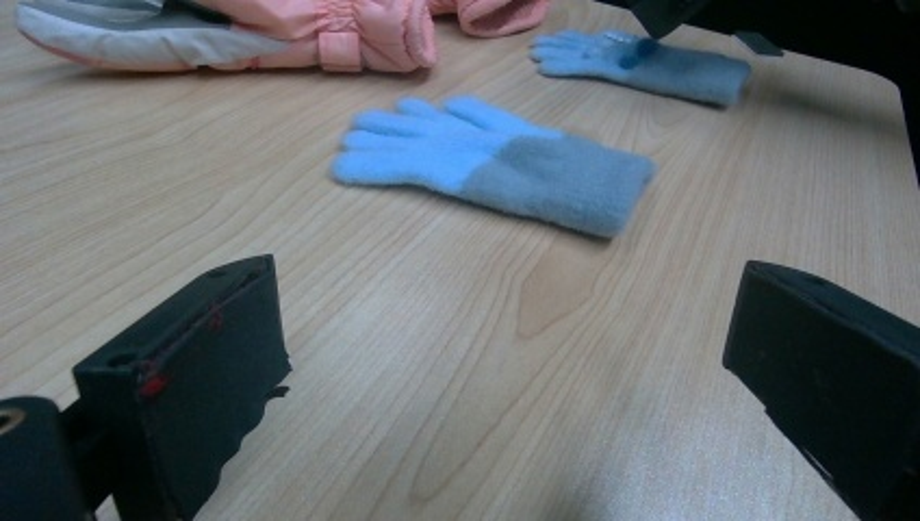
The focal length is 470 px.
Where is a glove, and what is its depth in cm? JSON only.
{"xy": [465, 150], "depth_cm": 20.6}
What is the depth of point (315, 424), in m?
0.125
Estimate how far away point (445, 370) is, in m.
0.141
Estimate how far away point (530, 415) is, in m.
0.132
